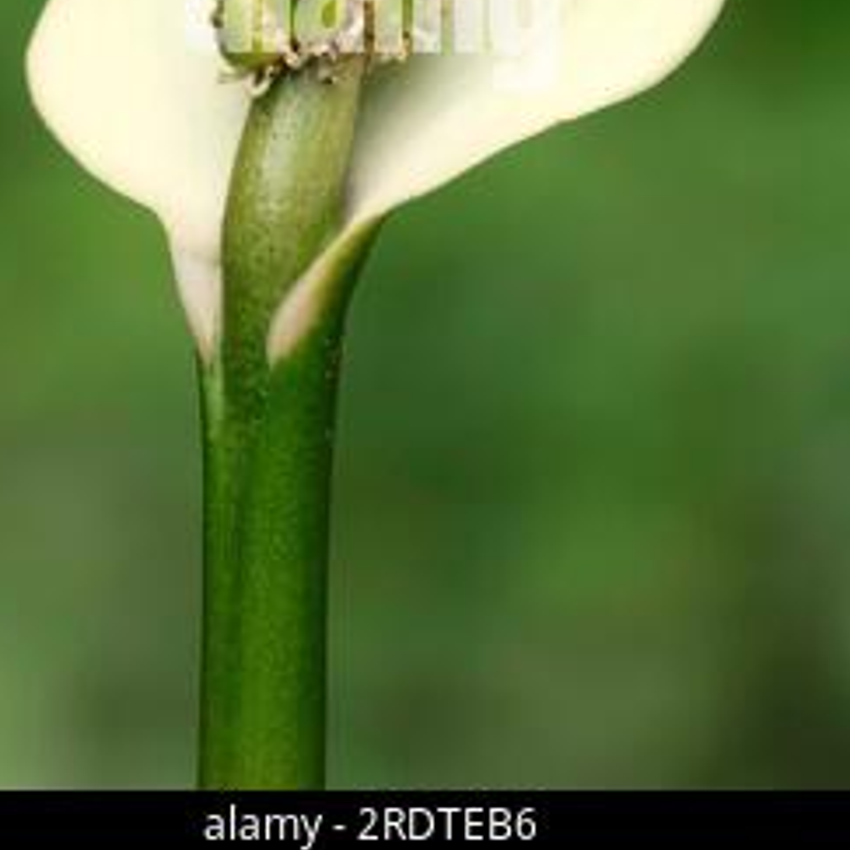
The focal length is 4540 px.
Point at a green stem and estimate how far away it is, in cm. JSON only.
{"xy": [271, 442], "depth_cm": 19.6}
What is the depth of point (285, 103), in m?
0.20
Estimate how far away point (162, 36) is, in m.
0.22
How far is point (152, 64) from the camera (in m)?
0.21
